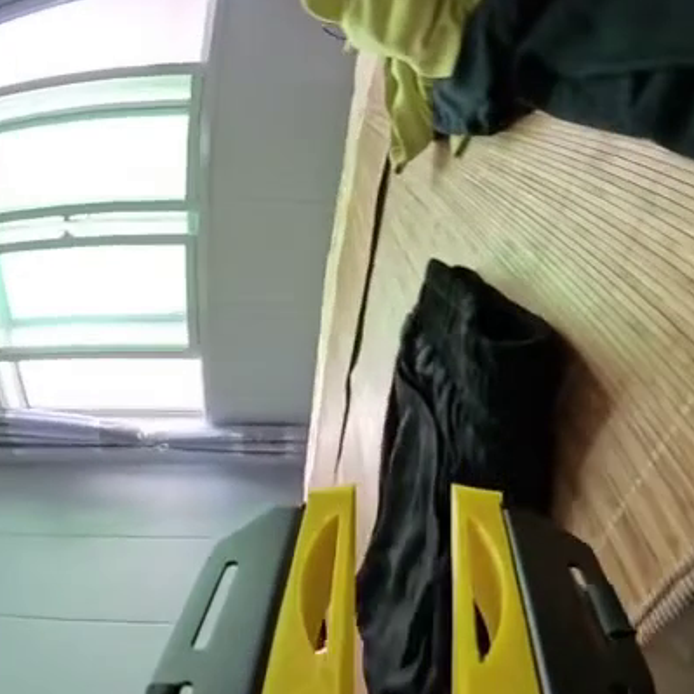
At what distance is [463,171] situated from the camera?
1.541 feet

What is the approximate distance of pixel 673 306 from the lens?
16.2 centimetres

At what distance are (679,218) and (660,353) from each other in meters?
0.055

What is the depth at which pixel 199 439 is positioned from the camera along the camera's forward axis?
3.306 m

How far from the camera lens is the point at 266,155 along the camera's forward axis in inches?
97.79

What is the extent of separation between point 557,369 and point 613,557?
10.3 cm

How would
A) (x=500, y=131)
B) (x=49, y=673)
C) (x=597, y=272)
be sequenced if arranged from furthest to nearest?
1. (x=49, y=673)
2. (x=500, y=131)
3. (x=597, y=272)

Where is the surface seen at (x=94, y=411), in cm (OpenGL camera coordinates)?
(-188.8, -36.6, -343.2)

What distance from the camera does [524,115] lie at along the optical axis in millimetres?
339

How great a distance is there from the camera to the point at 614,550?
165mm

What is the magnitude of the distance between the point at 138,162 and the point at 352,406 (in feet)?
7.580

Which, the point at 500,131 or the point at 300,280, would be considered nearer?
the point at 500,131

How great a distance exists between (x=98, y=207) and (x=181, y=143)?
600 millimetres

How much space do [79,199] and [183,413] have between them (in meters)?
1.650

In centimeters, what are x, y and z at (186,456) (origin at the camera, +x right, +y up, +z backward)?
(-115.9, -72.4, -336.7)

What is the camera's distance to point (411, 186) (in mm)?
701

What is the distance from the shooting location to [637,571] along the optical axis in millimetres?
148

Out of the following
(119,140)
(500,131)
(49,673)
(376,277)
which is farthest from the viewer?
(119,140)

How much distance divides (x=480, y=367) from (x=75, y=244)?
10.342 feet

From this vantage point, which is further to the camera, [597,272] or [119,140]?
[119,140]

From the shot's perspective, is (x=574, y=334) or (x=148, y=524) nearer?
(x=574, y=334)

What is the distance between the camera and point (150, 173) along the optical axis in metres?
2.662

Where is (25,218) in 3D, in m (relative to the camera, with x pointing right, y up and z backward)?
(-1.903, 0.899, -2.665)
